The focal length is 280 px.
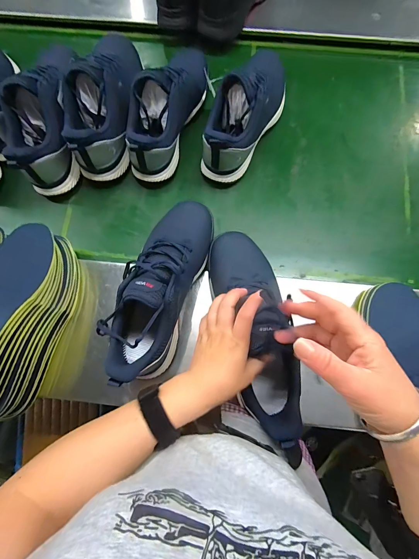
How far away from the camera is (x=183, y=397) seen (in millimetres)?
295

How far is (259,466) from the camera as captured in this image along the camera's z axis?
10.00 inches

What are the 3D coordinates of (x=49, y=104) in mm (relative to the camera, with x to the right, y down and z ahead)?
(-276, -300, 481)

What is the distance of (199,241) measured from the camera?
0.449 meters

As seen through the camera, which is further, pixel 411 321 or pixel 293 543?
pixel 411 321

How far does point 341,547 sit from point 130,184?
597mm

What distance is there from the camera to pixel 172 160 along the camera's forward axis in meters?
0.556

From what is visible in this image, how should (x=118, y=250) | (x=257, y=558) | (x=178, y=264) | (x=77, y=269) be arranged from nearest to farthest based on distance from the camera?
(x=257, y=558) < (x=178, y=264) < (x=77, y=269) < (x=118, y=250)

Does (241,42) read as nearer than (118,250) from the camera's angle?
No

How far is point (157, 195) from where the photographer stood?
0.572 metres

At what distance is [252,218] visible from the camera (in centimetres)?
54.7

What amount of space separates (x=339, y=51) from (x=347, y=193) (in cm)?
35.4

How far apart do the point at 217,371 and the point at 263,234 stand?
31.4 cm

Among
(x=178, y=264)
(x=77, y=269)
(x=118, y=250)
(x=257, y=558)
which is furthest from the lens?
(x=118, y=250)

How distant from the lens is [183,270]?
394 mm

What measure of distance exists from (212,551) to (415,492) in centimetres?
16.7

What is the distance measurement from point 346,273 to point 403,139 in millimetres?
307

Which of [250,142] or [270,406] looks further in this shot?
[250,142]

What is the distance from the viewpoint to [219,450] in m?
0.275

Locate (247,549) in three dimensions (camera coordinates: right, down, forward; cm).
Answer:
(2.4, 16.8, 17.4)

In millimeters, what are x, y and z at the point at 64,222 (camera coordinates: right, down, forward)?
(-287, -114, 554)

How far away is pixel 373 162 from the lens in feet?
1.822

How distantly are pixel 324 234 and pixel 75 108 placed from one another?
0.514 meters
